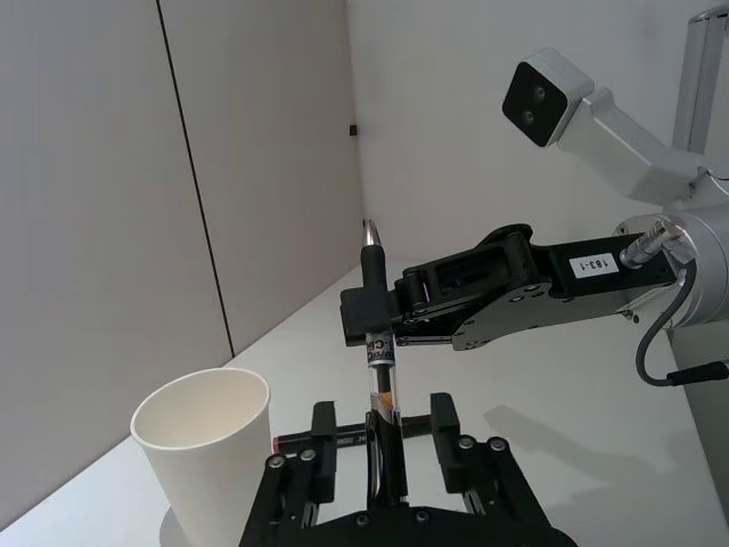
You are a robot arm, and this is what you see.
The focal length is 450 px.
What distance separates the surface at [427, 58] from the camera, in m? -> Roughly 0.712 m.
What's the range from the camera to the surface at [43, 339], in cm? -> I'd say 36.1 cm.
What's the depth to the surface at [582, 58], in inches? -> It's roughly 24.6 in from the lens.
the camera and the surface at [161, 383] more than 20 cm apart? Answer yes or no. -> Yes
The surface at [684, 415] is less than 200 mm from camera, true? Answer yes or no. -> No
